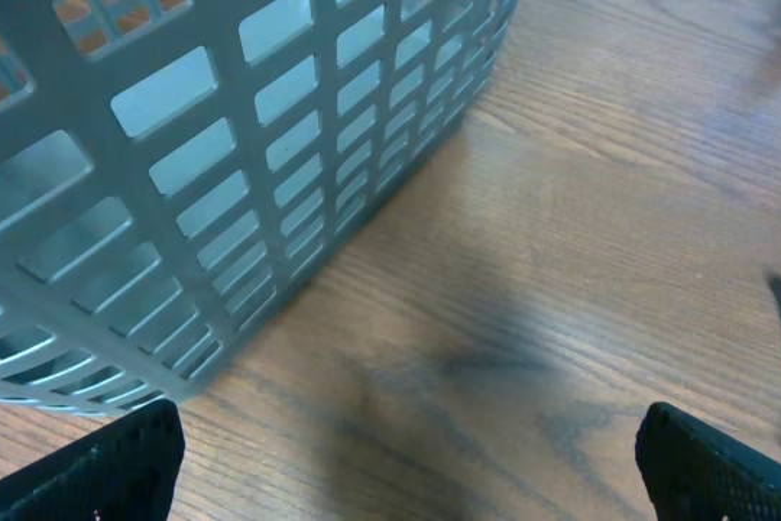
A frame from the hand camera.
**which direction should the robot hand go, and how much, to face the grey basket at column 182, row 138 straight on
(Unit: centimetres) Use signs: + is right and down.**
-5.9, -4.7

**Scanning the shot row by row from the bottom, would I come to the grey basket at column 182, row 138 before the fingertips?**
no

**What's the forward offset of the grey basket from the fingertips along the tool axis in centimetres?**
5.5

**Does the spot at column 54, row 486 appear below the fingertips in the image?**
yes

